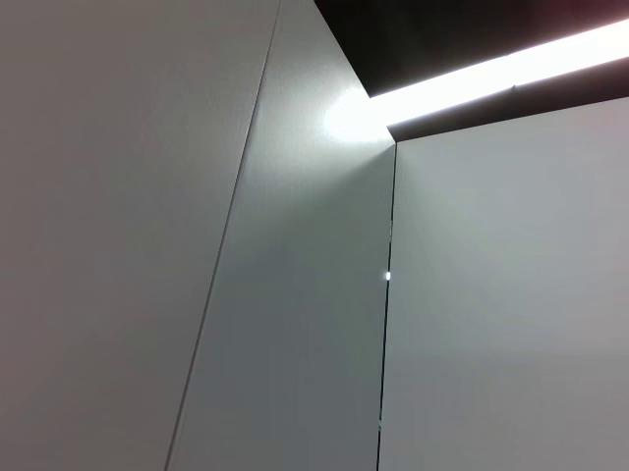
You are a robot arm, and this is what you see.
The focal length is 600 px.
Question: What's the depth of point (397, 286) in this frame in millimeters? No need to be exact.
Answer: 960

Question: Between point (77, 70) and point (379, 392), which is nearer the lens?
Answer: point (77, 70)

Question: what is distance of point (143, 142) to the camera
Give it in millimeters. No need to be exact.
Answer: 506

